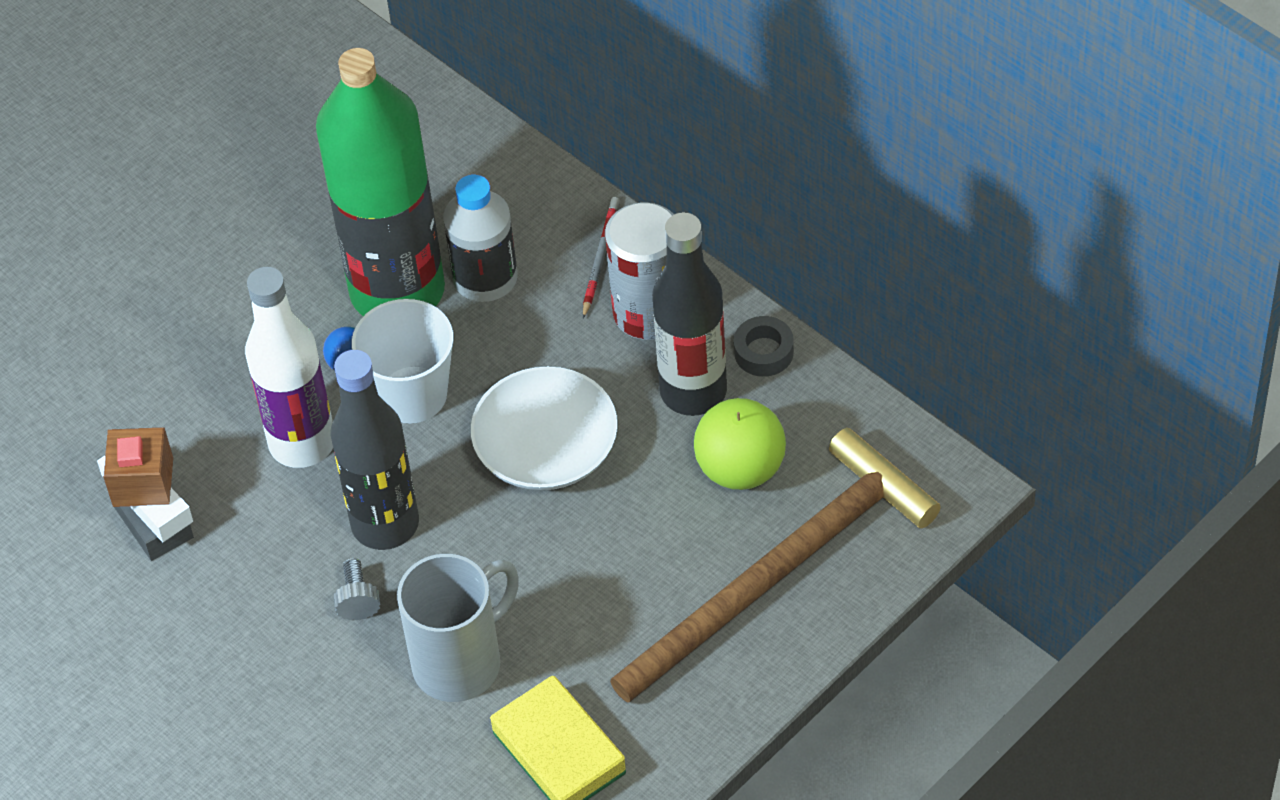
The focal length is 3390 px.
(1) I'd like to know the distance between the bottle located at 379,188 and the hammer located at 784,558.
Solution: Measured in 3D, the distance from the bottle located at 379,188 to the hammer located at 784,558 is 0.47 meters.
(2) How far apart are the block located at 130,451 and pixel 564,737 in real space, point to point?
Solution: The vector from the block located at 130,451 to pixel 564,737 has a length of 0.44 meters.
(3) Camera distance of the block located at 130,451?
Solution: Seen from the camera, the block located at 130,451 lies at a depth of 2.86 meters.
